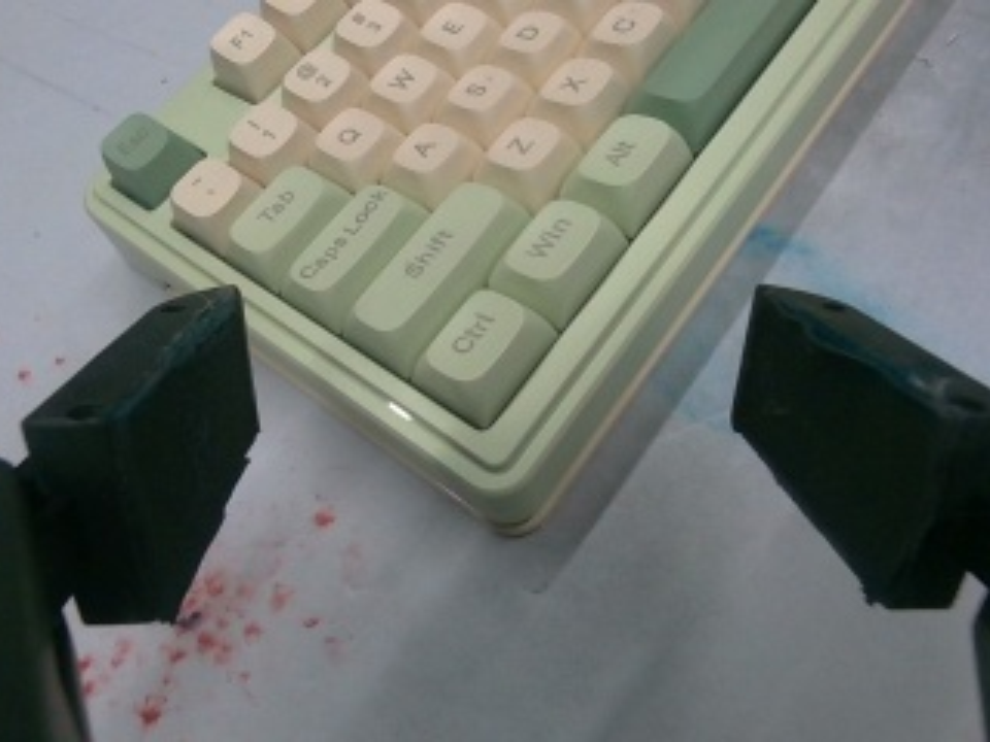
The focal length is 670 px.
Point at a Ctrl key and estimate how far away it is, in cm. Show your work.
Location: (490, 347)
Edge pixels: (446, 404), (522, 303)
Apparent size = √((522 − 446)² + (404 − 303)²) = 126 px
Actual size ≈ 2.2 cm
Distance from the camera = focal length × actual size / apparent size = 670 × 2.2 / 126 = 11.7 cm
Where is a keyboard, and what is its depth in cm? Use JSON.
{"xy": [468, 177], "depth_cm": 14.2}
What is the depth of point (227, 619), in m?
0.138
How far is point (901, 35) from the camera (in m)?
0.159
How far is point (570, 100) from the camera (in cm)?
13.7
